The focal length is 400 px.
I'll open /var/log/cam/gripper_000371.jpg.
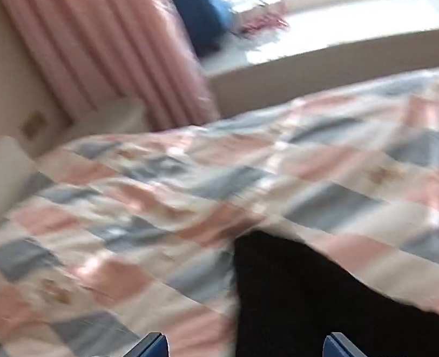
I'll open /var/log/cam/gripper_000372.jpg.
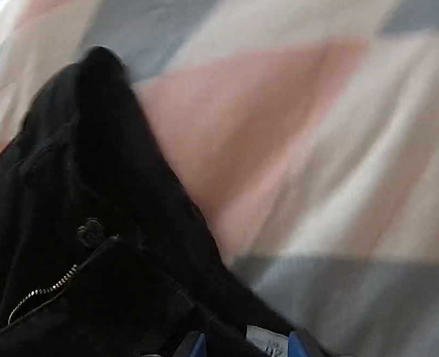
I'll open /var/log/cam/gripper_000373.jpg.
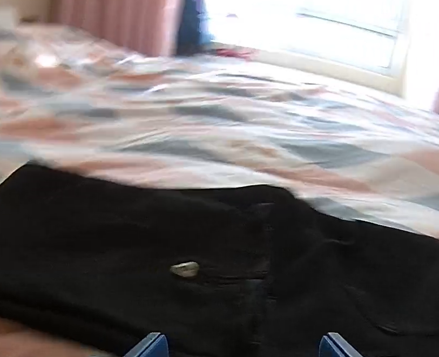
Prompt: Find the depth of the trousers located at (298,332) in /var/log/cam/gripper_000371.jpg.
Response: ~0.56 m.

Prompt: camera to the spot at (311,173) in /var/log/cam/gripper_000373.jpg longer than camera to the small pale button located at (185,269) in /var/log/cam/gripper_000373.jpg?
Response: Yes.

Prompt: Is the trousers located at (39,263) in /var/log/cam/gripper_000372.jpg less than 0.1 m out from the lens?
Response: No.

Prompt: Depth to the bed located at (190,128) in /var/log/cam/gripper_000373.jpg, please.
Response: ~0.69 m.

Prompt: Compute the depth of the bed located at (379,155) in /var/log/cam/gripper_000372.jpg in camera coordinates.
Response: ~0.18 m.

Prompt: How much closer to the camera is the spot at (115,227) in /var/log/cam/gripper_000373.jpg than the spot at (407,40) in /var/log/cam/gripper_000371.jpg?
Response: 1.18 m.

